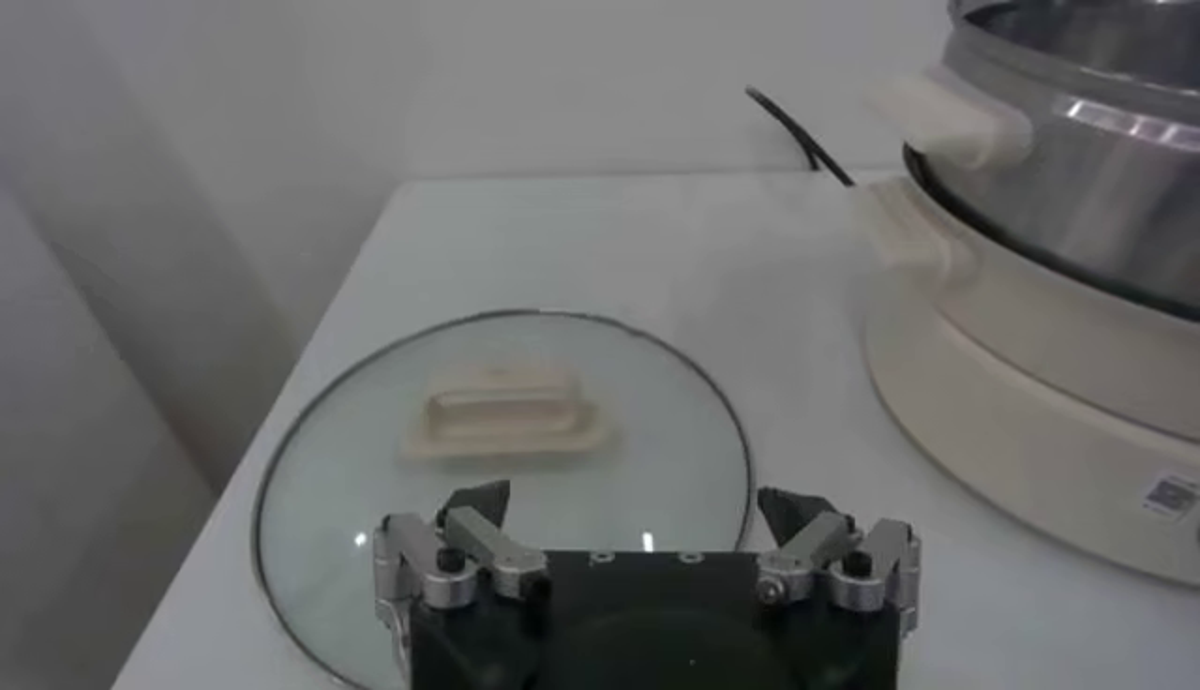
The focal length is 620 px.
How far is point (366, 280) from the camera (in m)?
0.51
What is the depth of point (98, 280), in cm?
70.3
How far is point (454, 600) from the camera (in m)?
0.14
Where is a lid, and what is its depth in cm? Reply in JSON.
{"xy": [634, 484], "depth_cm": 34.3}
